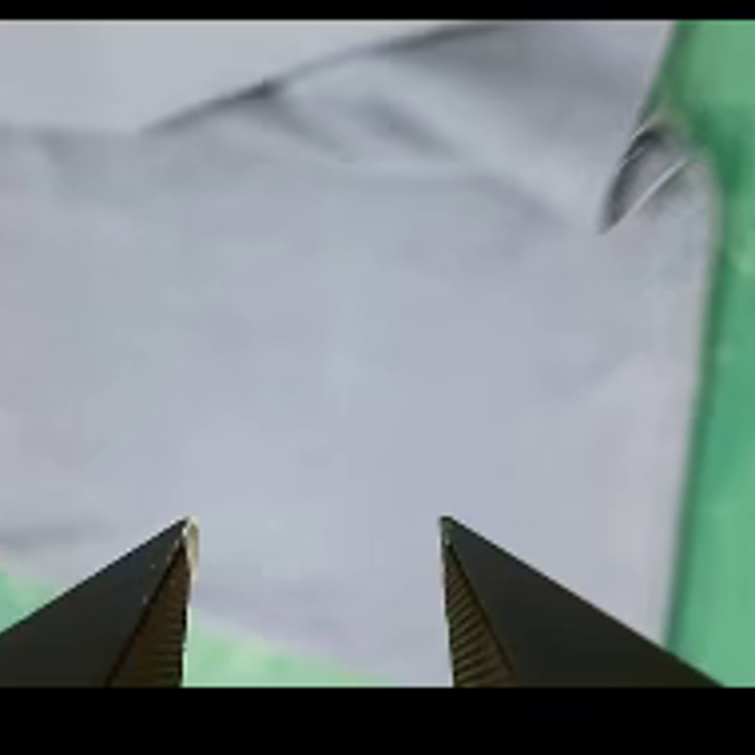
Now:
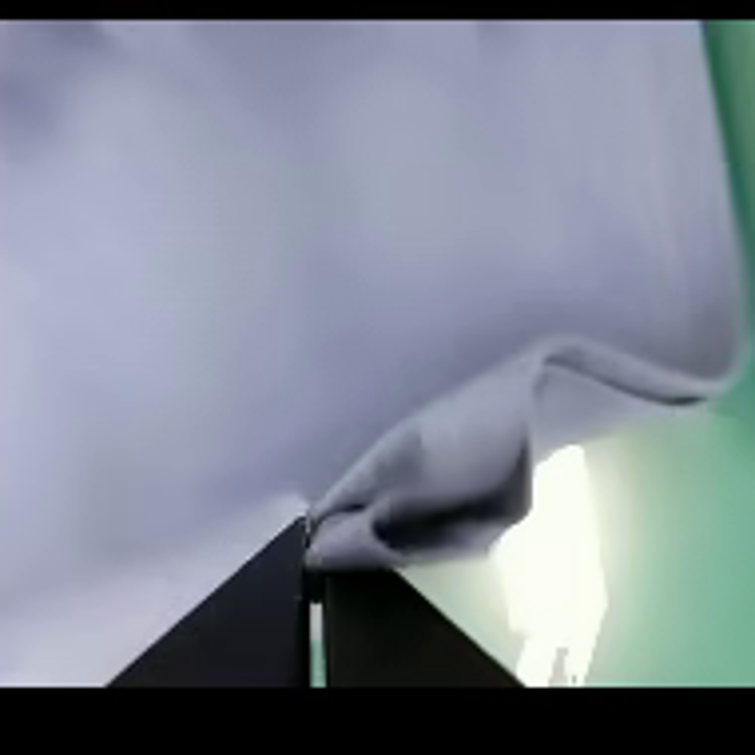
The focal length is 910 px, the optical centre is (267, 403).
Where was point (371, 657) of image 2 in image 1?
on the gripper
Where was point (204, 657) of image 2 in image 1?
on the gripper
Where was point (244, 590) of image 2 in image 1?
on the gripper
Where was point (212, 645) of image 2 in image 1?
on the gripper
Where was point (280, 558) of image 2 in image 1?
on the gripper
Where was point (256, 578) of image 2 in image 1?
on the gripper
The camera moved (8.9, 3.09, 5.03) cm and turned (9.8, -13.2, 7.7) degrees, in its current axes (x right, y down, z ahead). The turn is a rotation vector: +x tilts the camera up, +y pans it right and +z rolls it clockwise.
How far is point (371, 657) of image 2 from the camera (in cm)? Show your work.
Same point in image 1: it moves with the camera, so can't triangulate
Depth ≈ 11.1 cm
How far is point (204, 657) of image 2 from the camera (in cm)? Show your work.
Same point in image 1: it moves with the camera, so can't triangulate
Depth ≈ 11.1 cm
